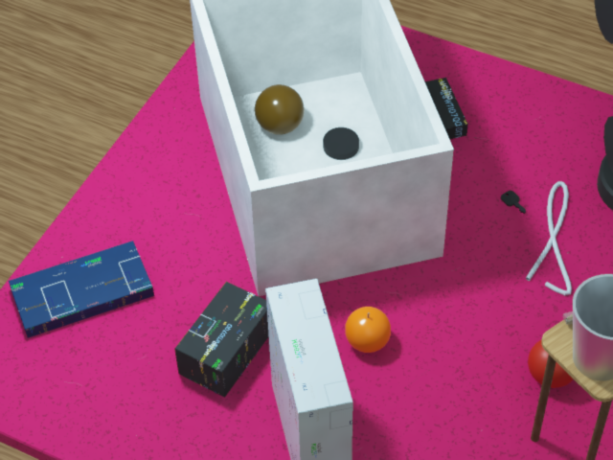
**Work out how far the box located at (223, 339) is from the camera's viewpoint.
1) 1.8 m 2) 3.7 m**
1) 1.8 m

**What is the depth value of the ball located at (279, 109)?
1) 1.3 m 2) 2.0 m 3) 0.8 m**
2) 2.0 m

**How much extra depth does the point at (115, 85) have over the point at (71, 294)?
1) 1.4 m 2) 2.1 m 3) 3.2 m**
1) 1.4 m

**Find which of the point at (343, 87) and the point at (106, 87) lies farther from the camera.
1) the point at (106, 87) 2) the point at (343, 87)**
1) the point at (106, 87)

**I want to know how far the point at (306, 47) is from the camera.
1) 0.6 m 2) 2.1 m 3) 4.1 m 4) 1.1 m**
2) 2.1 m

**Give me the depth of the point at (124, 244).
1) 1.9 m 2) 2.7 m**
1) 1.9 m

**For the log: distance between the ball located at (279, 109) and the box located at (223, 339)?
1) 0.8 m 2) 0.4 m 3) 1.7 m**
2) 0.4 m

